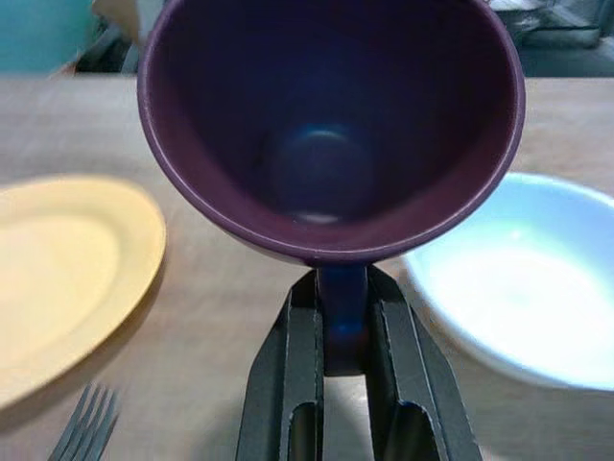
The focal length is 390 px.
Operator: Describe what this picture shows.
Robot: A dark gripper holds a deep purple, cup-shaped object by its narrow end above a table with a yellow plate, a fork and a pale bowl.
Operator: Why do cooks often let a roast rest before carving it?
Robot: Resting helps the meat keep more of its juices when it is cut.
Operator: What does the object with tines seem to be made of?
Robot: Shiny metal
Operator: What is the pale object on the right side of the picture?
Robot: It is a light blue and white bowl.
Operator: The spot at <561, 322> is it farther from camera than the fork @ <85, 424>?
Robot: Yes
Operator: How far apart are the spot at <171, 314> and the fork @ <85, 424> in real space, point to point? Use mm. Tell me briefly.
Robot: distance from the spot at <171, 314> to the fork @ <85, 424> is roughly 67 millimetres
